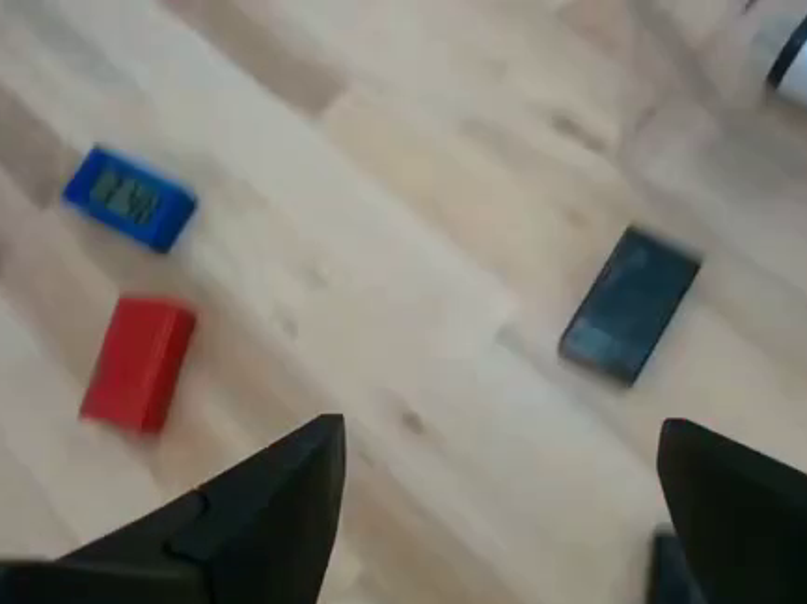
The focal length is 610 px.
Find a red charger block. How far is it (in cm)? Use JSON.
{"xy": [135, 379], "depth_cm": 27.7}
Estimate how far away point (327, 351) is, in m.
0.284
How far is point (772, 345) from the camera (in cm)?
25.4
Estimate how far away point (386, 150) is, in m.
0.308
